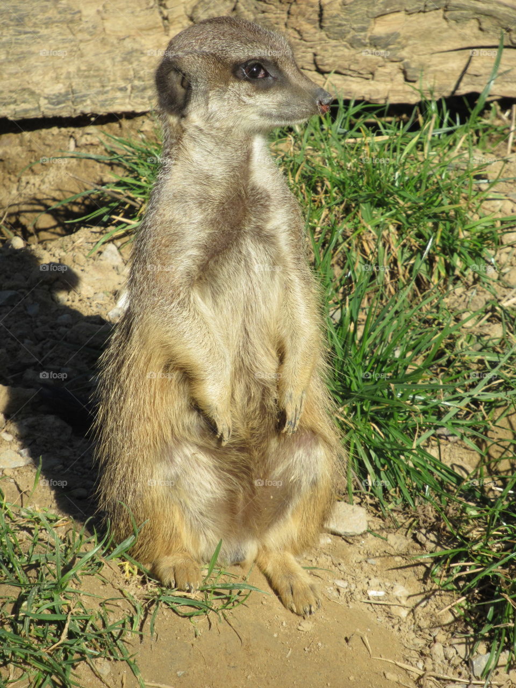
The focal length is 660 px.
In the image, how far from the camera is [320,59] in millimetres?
5238

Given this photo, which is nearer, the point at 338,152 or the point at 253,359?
the point at 253,359

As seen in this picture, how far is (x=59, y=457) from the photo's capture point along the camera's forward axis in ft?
12.8

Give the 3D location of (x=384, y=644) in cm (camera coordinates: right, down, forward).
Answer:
(59, 142, 311)

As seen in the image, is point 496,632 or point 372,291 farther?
point 372,291

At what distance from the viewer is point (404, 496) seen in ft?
12.6

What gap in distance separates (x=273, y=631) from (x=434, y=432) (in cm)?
157

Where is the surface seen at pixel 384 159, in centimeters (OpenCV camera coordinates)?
(91, -133, 477)

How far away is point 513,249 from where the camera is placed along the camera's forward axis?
4.73 metres

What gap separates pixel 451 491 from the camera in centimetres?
383

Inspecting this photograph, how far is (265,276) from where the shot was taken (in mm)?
3299

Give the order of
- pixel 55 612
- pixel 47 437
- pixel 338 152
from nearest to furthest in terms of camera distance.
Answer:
pixel 55 612 → pixel 47 437 → pixel 338 152

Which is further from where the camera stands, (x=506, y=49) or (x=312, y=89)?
(x=506, y=49)

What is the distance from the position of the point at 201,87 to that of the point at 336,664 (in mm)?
2715

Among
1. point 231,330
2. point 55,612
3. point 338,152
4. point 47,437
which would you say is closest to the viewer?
point 55,612

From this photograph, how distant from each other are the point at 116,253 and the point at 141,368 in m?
2.04

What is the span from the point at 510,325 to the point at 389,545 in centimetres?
171

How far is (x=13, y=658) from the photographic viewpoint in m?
2.54

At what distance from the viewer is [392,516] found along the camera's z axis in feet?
12.3

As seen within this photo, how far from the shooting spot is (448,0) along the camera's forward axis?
201 inches

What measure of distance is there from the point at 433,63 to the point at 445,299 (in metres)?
2.07

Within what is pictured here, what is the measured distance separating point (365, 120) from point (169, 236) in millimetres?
2829

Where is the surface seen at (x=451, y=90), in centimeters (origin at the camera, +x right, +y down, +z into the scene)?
(156, -205, 532)
